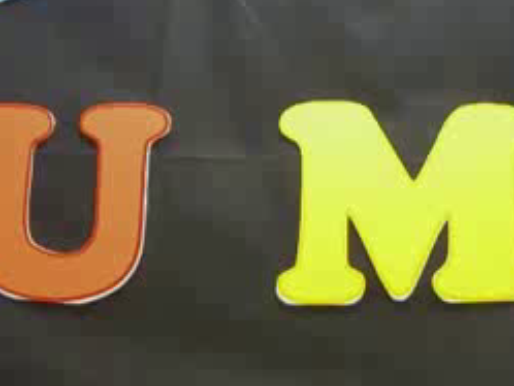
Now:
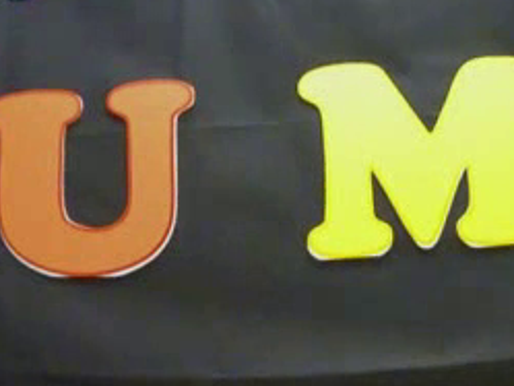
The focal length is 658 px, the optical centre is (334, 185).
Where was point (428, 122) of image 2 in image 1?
[412, 168]
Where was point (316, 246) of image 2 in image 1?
[285, 290]
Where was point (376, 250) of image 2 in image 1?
[347, 298]
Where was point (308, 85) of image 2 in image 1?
[290, 120]
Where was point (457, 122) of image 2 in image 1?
[442, 170]
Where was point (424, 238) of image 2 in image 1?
[397, 289]
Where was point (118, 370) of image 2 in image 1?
out of view
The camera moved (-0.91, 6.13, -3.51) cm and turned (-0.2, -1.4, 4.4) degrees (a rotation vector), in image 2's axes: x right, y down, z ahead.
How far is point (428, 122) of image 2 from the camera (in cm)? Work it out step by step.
Match in image 1: (412, 168)
Lens distortion: too large to triangulate
Depth: about 90.0 cm
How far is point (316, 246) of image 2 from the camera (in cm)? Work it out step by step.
Match in image 1: (285, 290)
Lens distortion: too large to triangulate
Depth: about 86.7 cm
